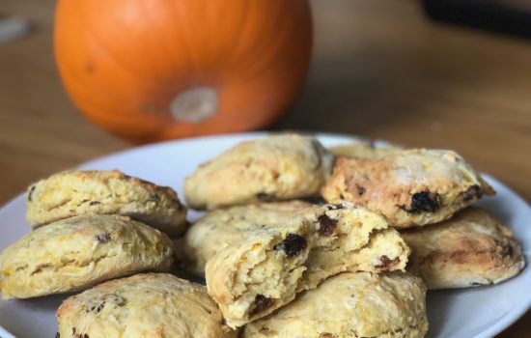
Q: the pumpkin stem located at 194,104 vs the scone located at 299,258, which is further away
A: The pumpkin stem.
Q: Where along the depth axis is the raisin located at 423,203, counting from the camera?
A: Approx. 41 centimetres.
